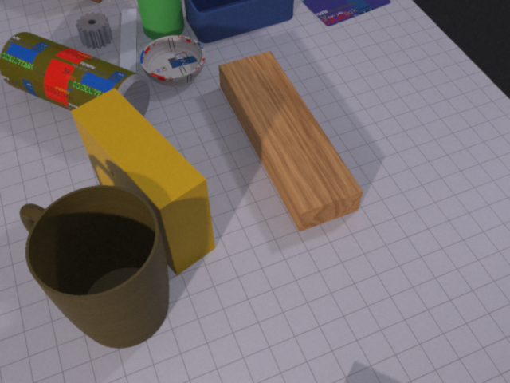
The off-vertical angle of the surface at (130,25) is 90°.
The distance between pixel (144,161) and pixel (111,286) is 104 mm.
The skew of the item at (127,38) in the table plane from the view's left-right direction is 83°.
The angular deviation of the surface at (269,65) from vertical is 90°.
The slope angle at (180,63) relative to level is 0°.
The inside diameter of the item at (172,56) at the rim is 58 mm.
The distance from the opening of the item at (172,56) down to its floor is 14 mm.
